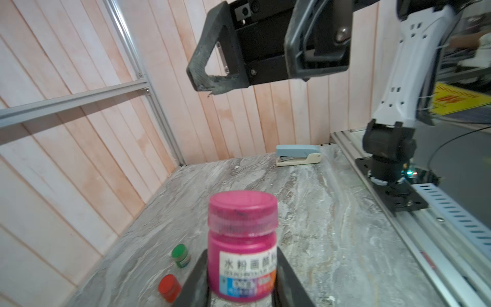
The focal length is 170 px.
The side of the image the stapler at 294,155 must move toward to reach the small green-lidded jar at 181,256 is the left.
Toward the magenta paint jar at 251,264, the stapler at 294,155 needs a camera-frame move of 170 mm to the left, 44 mm down and 499 mm back.
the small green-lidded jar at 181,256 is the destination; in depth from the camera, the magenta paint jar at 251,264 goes farther
